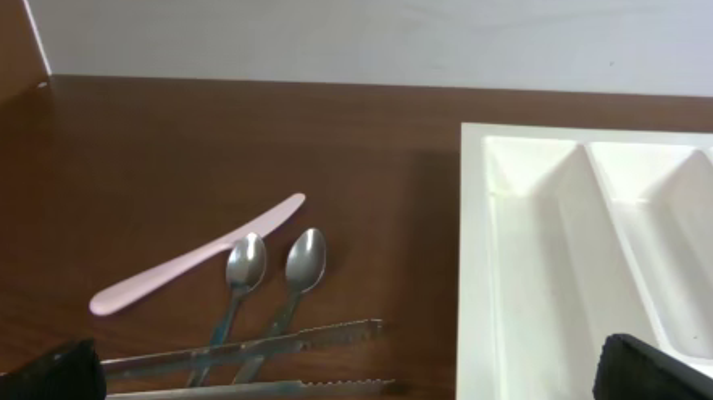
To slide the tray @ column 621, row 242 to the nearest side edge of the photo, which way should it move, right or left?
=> Right
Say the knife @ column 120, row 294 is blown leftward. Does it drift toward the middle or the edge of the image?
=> The edge
